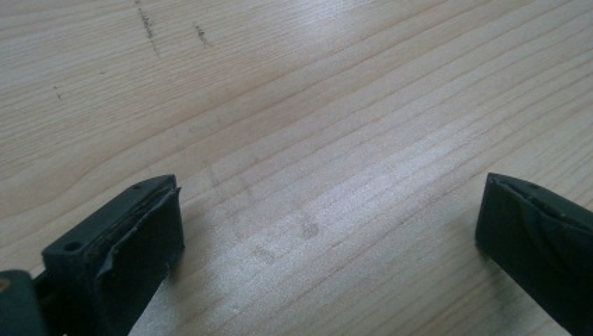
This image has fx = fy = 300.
The surface at column 304, row 27 — depth, in inches? That's 6 inches.
How far is it from the surface at column 90, row 139 over to the surface at column 465, row 45, in inches? Around 6 inches, point to point.
The surface at column 465, row 45 further away than the surface at column 286, row 161? (yes/no) yes
How far apart, point to point, are the surface at column 286, row 161 and the surface at column 304, row 27, in inches? About 3 inches apart.
